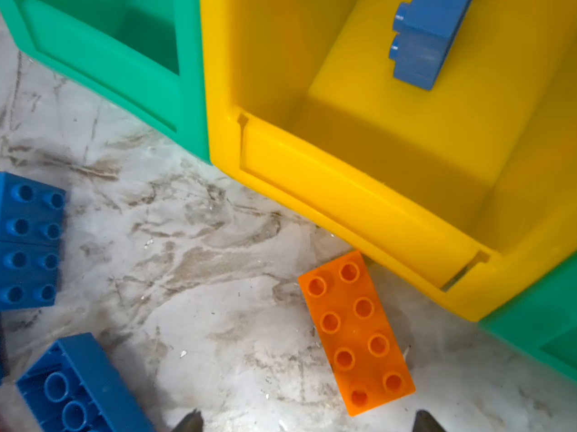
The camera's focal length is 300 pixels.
From the camera, how far is the lone orange brick at (355, 332)? [inches] Just the number.
=> 5.5
How wide is the lone orange brick at (355, 332) from the gripper's point of view? [inches] Just the number.
=> 1.3
